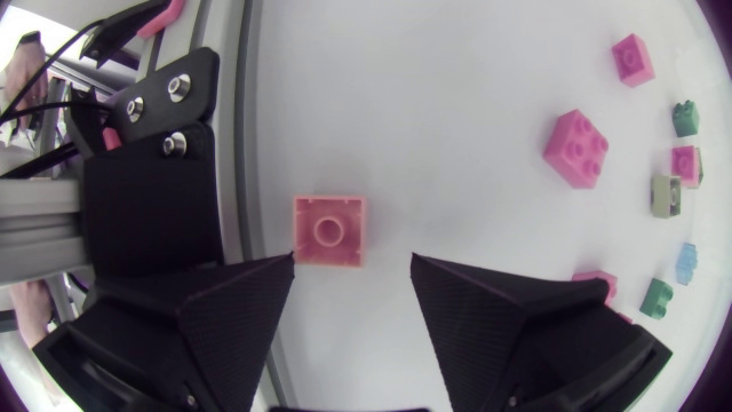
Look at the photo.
What does the pink brick located at column 328, row 215 measure across? Give it in cm. No need to be exact.
=> About 3 cm
How far back from the lens is the pink brick located at column 328, row 215? Give it in cm. No need to be exact.
=> About 11 cm
